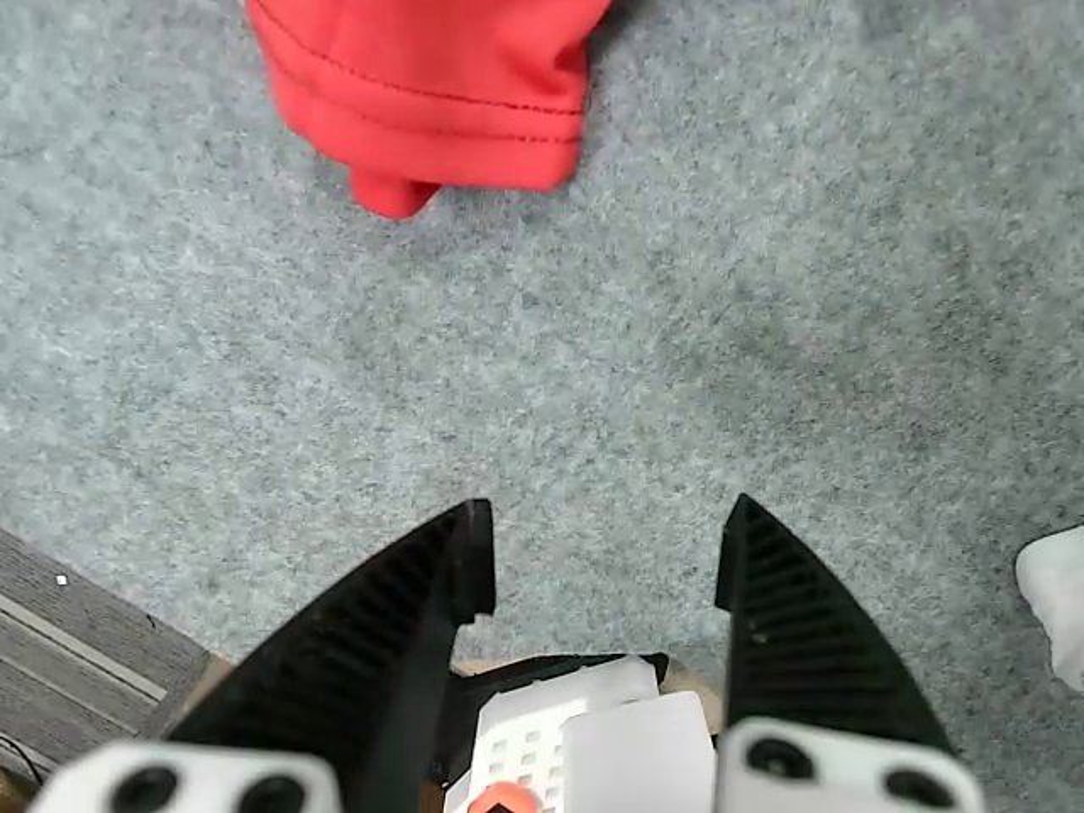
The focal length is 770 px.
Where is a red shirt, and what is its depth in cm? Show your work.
Position in the image: (431, 77)
Endpoints: (278, 109), (585, 109)
Size in the image = 585 - 278 = 307 px
Physical size ≈ 6.5 cm
Distance from the camera = focal length × physical size / size in the image = 770 × 6.5 / 307 = 16.3 cm
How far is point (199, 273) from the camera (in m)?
0.203
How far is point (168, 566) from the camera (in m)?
0.239
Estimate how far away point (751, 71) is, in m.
0.179
